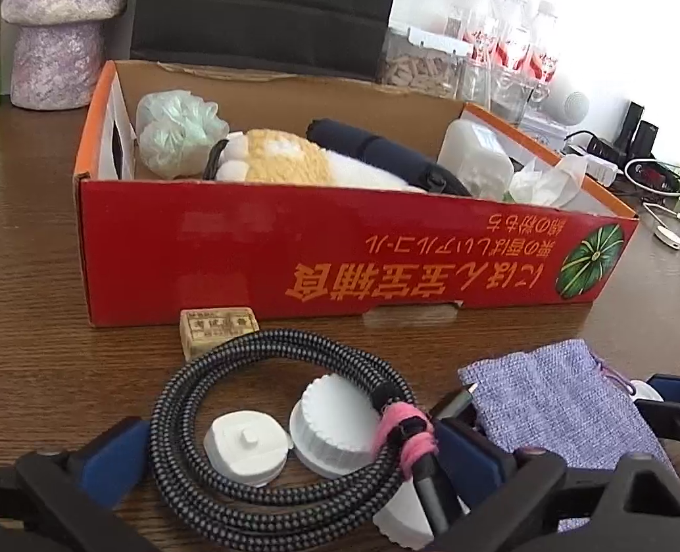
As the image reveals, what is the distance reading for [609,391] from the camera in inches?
8.38

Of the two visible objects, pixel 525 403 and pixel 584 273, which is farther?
pixel 584 273

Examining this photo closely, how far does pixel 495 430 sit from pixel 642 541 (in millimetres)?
131

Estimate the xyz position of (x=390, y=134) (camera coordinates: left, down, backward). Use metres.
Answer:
(-0.049, -0.131, -0.443)

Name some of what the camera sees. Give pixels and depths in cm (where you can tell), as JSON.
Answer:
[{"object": "coiled cable", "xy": [264, 516]}, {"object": "block", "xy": [217, 328], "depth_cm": 19.4}, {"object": "pouch", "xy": [553, 422], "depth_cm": 19.8}, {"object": "box", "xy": [331, 251], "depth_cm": 20.9}]

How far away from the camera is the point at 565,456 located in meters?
0.19

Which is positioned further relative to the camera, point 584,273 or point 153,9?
point 153,9

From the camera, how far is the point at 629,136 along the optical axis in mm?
774

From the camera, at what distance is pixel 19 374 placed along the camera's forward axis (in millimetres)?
161

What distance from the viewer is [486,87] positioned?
526mm

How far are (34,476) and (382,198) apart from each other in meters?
0.16

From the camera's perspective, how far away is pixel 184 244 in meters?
0.18

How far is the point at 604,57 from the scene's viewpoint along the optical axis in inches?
27.26

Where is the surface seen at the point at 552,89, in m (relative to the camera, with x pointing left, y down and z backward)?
(-0.320, -0.279, -0.649)

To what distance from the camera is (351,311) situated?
23.8cm

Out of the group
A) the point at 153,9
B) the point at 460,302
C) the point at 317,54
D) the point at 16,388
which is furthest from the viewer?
the point at 317,54

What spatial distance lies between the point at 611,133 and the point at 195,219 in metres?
0.87

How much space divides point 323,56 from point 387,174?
0.831ft
